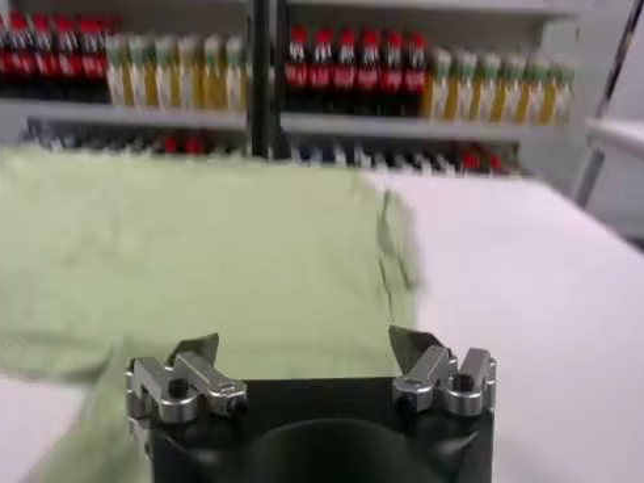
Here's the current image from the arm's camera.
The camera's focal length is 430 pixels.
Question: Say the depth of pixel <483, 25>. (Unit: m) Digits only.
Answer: 1.28

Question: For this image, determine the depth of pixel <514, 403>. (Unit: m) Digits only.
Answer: 0.29

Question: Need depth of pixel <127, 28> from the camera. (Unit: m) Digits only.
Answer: 1.22

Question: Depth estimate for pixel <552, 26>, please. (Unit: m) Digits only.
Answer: 1.32

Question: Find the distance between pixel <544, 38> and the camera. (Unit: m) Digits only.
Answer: 1.31

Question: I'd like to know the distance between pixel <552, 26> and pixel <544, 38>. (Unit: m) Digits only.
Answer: 0.04

